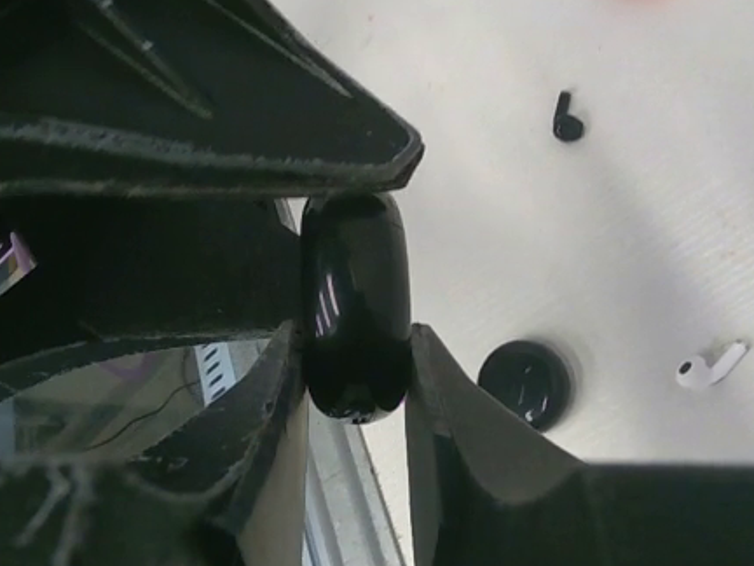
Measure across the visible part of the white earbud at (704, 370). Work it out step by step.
True size ≈ 3.0 cm
Edge pixels: (676, 380), (742, 357)
Size in pixels = √((742 - 676)² + (380 - 357)²) = 70 px
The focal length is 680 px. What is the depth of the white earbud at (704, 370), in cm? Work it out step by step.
Distance from the camera = focal length · true size / size in pixels = 680 · 3.0 / 70 = 29.1 cm
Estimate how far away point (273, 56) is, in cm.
12.7
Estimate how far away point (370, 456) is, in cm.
41.2
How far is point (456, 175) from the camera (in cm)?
42.6
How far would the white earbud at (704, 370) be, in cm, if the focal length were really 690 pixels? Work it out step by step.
Distance from the camera = focal length · true size / size in pixels = 690 · 3.0 / 70 = 29.6 cm
